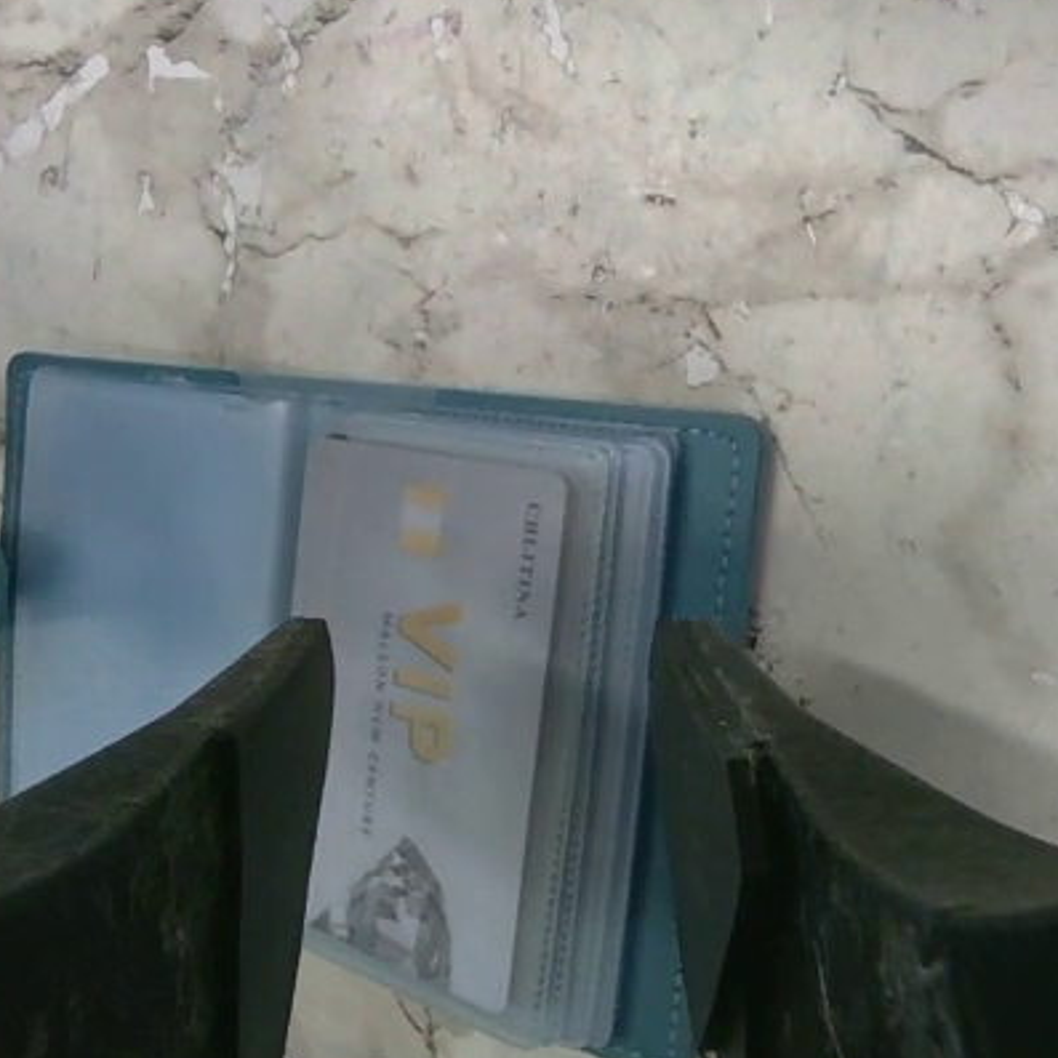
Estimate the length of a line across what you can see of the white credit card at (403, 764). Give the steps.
Physical span: about 8.7 cm
Endpoints: (380, 963), (439, 458)
Span in the image = sqrt((439 - 380)^2 + (963 - 458)^2) = 508 px
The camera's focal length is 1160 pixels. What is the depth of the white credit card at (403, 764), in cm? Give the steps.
Depth = focal length * physical span / span in the image = 1160 * 8.7 / 508 = 19.9 cm
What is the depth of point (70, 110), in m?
0.245
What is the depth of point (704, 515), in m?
0.174
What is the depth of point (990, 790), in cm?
16.0
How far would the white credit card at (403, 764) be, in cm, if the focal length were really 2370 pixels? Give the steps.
Depth = focal length * physical span / span in the image = 2370 * 8.7 / 508 = 40.6 cm
